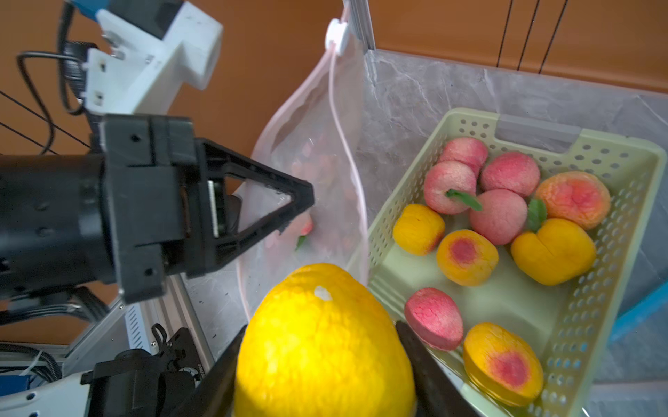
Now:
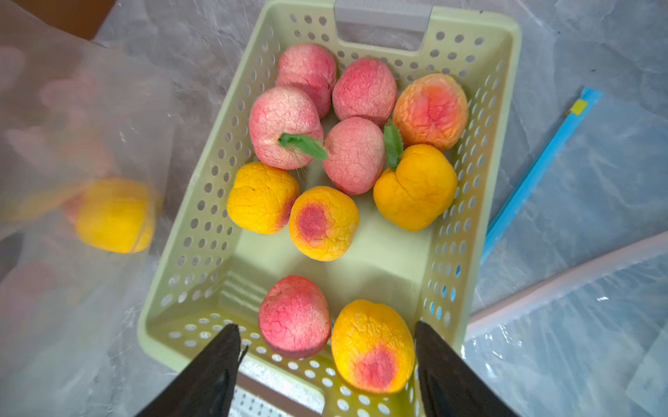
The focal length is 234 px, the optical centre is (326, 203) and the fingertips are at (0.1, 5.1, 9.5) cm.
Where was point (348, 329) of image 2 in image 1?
[485, 333]
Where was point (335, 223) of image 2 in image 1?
[482, 256]
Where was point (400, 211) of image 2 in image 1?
[539, 262]
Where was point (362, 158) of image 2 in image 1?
[509, 217]
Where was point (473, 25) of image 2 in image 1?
[619, 145]
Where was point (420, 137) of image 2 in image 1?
[561, 213]
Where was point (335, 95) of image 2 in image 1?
[486, 172]
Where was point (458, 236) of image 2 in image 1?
[591, 305]
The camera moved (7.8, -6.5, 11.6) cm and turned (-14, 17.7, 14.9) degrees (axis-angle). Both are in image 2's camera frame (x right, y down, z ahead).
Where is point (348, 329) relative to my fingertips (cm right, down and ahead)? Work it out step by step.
Same point in image 1: (485, 333)
Lens distortion: small
With the camera's turn undone = (485, 333) rotated by (14, -17.7, -14.9) degrees = (403, 227)
Shift in y = 227 − 329 = -102 px
Pixels from centre = 227 − 203 = 24 px
Depth = (focal length × move down − pixels from centre × move ahead) / shift = (234 × (-6.5) − 24 × 11.6) / (-102) = (-1521 − 278.4) / (-102) = -1799.4 / (-102) = 17.6 cm
Right of the camera ≈ 1.6 cm
Down from the camera ≈ 8.8 cm
Offset = (right, down, depth) − fingertips = (1.6, 8.8, 17.6) − (0.1, 5.1, 9.5) = (1.5, 3.7, 8.1) cm
Between the fingers? no
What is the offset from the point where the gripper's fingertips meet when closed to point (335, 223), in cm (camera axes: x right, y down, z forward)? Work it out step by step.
Same point in image 1: (482, 256)
Lens distortion: small
With the camera's turn undone = (482, 256) rotated by (14, -17.7, -14.9) degrees = (393, 168)
Shift in x = 393 − 335 = 58 px
Pixels from centre = 393 − 326 = 67 px
Depth = (focal length × move right − pixels from centre × move ahead) / shift = (234 × 7.8 − 67 × 11.6) / 58 = (1825.2 − 777.2) / 58 = 1048 / 58 = 18.1 cm
Right of the camera = (x − centre x) × depth / focal length = (335 − 326) × 18.1 / 234 = 0.7 cm
Down from the camera = (y − centre y) × depth / focal length = (223 − 203) × 18.1 / 234 = 1.5 cm
Offset = (right, down, depth) − fingertips = (0.7, 1.5, 18.1) − (0.1, 5.1, 9.5) = (0.6, -3.6, 8.6) cm
Between the fingers? no
